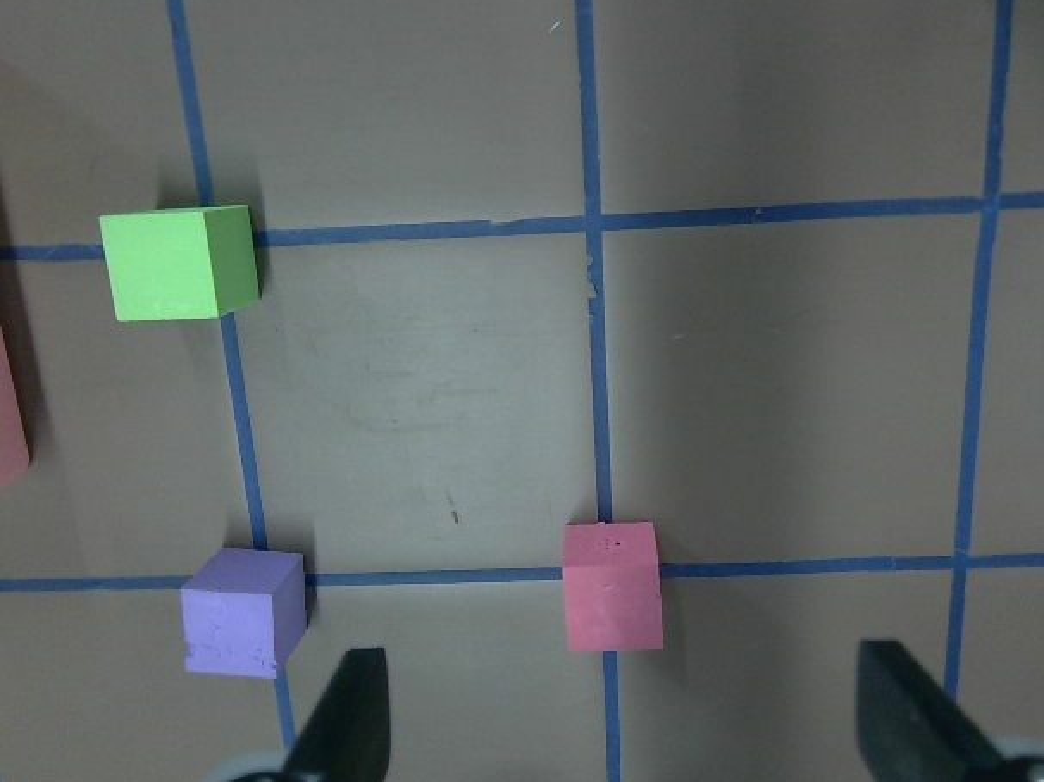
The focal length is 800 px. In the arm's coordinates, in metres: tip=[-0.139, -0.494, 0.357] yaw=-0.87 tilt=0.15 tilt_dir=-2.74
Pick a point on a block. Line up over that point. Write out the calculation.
Block: pixel (178, 262)
Going straight down, the gripper lands at: (599, 328)
Gap right in the picture ~ -0.247 m
Gap up in the picture ~ 0.049 m
Picture right, in the arm's axes = (cos(yaw), sin(yaw)) = (cos(-0.87), sin(-0.87)) = (0.645, -0.764)
Picture up, in the arm's axes = (-sin(yaw), cos(yaw)) = (0.764, 0.645)
Move = gap right * picture right + gap up * picture up = -0.247 * (0.645, -0.764) + 0.049 * (0.764, 0.645) = (-0.122, 0.220) m
Goal = tip + move = (-0.139, -0.494) + (-0.122, 0.220) = (-0.261, -0.274) m
Length of the move = sqrt((-0.122)**2 + 0.220**2) = 0.252 m
Already lined up (within 0.02 m)? 0.252 >= 0.02, so no
